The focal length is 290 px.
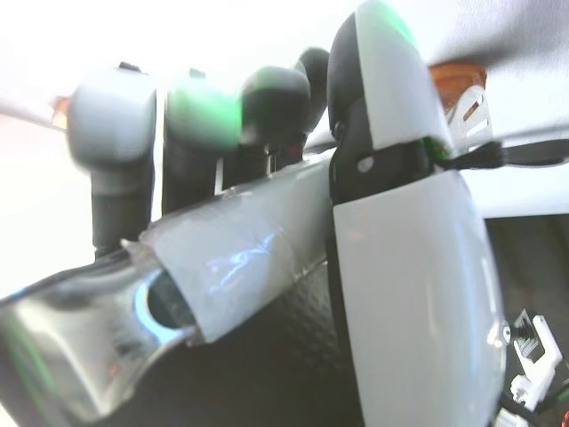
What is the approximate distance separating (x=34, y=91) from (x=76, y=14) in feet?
0.323

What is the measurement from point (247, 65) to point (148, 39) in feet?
0.193

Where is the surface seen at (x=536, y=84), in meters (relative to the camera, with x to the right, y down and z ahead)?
(0.162, -0.094, 0.171)

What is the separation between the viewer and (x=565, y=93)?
17.7 cm

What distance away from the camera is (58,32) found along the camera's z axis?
0.148 meters

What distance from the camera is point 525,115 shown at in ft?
0.672

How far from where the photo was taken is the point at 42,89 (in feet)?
0.643

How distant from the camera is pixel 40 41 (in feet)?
0.501

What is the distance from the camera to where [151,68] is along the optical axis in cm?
18.0

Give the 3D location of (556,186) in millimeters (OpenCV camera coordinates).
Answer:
(361, -57, 357)

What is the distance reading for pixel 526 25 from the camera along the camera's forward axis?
5.21 inches

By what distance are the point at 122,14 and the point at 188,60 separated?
4.2 cm

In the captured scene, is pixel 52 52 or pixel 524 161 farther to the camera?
pixel 524 161

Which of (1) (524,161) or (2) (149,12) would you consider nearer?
(2) (149,12)

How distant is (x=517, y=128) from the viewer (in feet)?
0.735

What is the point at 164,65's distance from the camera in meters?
0.177

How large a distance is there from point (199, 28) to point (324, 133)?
0.131m

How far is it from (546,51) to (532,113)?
70 mm

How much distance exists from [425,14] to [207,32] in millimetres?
113

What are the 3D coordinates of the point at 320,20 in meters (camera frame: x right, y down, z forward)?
(0.018, -0.107, 0.142)
